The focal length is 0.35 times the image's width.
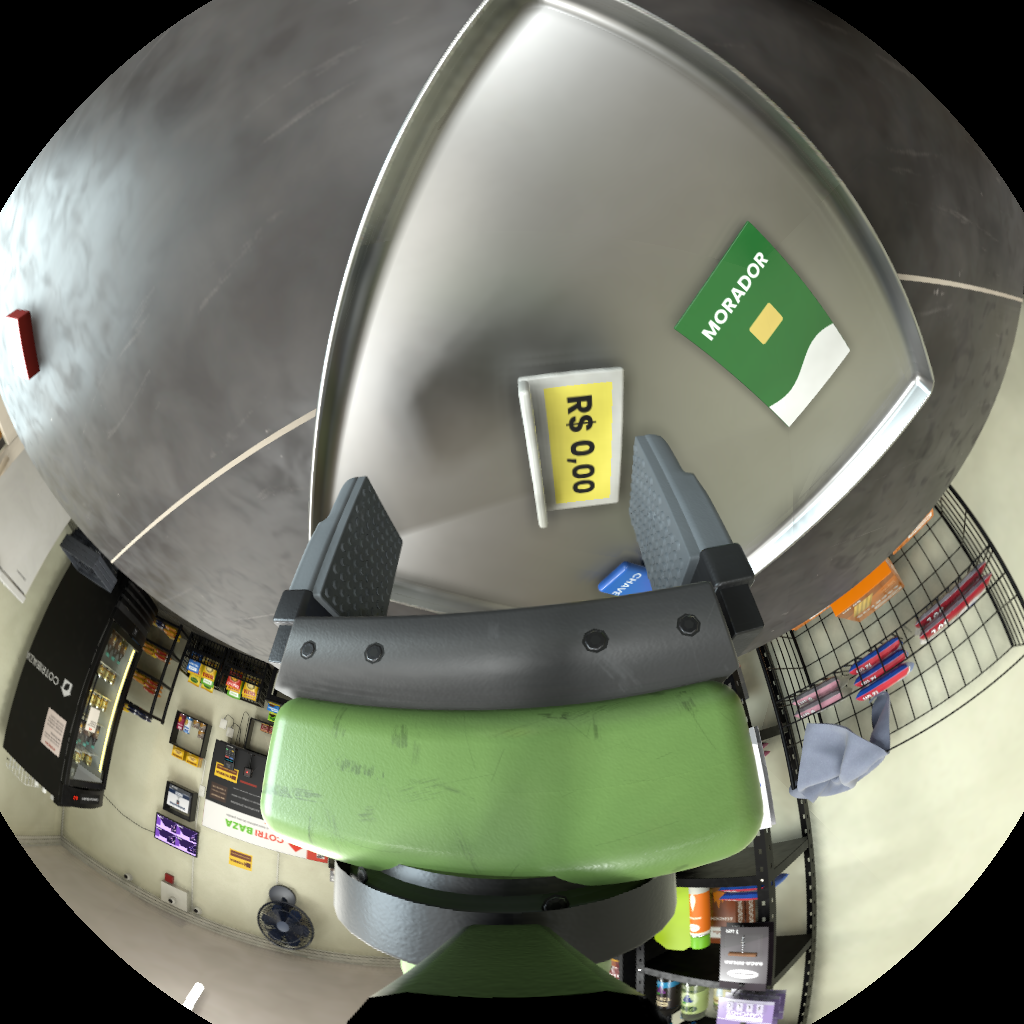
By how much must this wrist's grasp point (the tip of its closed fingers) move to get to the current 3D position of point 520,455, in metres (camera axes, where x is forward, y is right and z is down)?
(0.022, 0.007, -0.018)

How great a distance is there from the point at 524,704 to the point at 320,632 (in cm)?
4.8

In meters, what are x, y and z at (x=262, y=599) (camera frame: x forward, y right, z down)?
(0.272, -0.234, 0.082)

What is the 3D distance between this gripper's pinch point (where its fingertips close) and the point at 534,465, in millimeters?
18

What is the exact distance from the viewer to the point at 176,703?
2.033 metres

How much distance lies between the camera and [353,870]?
0.119ft

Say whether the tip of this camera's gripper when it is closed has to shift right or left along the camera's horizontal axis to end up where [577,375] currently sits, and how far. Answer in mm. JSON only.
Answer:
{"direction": "right", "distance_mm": 27}

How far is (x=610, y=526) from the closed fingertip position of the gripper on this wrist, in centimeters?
8.0

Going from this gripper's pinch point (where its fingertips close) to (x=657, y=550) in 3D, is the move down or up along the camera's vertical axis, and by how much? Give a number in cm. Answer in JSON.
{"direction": "down", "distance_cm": 1.8}

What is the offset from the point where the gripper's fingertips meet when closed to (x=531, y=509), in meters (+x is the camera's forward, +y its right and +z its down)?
(0.046, 0.013, 0.005)

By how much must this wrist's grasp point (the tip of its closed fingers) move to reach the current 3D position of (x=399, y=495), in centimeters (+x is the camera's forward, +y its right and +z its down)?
(3.8, -5.2, -0.2)

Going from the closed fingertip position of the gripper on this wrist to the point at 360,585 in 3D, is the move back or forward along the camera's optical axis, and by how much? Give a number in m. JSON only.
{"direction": "back", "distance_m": 0.023}

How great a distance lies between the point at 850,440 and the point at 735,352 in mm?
114

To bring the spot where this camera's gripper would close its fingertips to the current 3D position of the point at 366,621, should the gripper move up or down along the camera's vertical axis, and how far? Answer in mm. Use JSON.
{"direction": "down", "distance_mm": 30}

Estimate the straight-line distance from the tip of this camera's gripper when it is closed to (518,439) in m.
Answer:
0.029

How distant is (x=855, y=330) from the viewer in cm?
9.6

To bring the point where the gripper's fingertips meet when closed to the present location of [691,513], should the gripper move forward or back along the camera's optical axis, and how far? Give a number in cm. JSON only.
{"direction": "back", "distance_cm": 4.7}

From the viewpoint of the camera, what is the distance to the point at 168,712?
75.63 inches

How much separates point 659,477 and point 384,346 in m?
0.105

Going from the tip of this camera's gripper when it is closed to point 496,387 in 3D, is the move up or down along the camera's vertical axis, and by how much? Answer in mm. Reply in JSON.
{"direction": "up", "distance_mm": 41}
